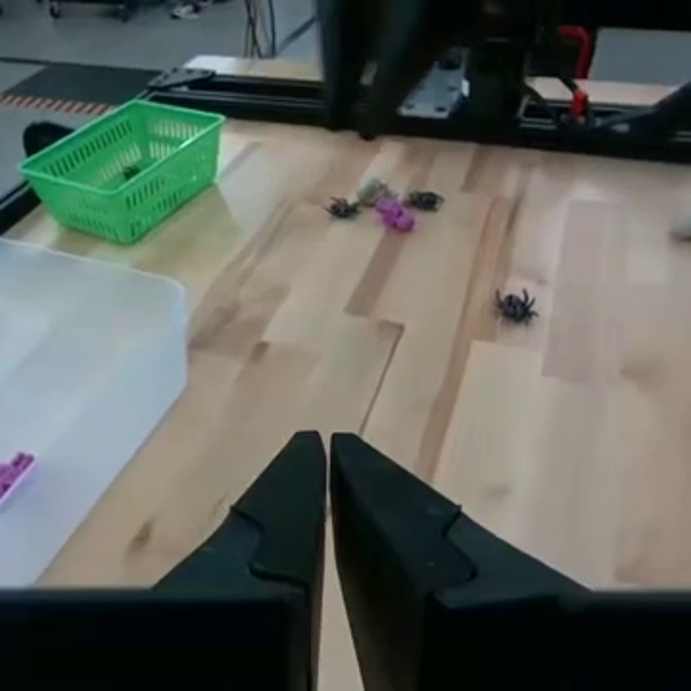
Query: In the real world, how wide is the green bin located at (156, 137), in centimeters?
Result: ~17.0 cm
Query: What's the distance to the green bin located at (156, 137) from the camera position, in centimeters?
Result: ~60.0 cm
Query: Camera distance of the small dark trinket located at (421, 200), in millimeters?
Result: ~519 mm
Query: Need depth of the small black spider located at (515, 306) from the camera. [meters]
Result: ~0.412 m
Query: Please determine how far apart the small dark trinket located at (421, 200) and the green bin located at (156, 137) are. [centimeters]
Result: ~26.3 cm
